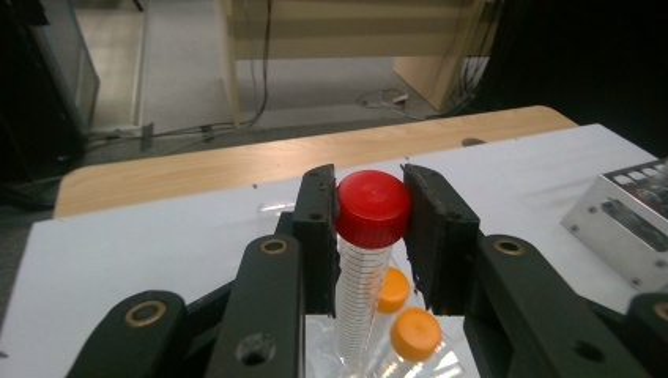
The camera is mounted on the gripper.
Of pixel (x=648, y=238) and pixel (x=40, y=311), pixel (x=648, y=238) is higher.
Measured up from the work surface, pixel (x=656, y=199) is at 73 mm.
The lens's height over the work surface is 261 mm.
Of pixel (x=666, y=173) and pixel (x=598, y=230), pixel (x=666, y=173) is higher.
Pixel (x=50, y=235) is 0 mm above the work surface.
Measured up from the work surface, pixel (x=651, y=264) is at 31 mm.
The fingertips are 186 mm off the work surface.
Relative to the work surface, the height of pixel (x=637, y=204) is 69 mm.
